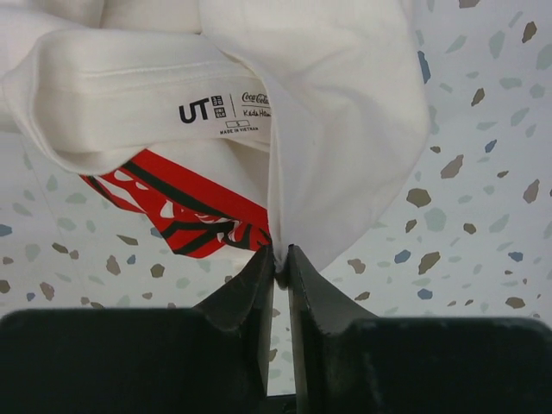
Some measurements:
- Need depth of the spot at (235, 239) from the camera.
A. 12.4 centimetres
B. 24.8 centimetres
C. 49.6 centimetres
- B
- From the camera, how far is the white t-shirt at (346, 103)?
A. 11.1 centimetres
B. 20.5 centimetres
C. 6.1 centimetres
- B
- please estimate depth for the spot at (36, 92)
A. 7.4 centimetres
B. 3.5 centimetres
C. 15.5 centimetres
D. 1.7 centimetres
- C
- Report the depth value at the spot at (106, 152).
A. 8.3 centimetres
B. 16.9 centimetres
- B
- Tell me how far into the scene the spot at (345, 22) sits, measured from the camera.
A. 39.0 centimetres
B. 20.3 centimetres
- B
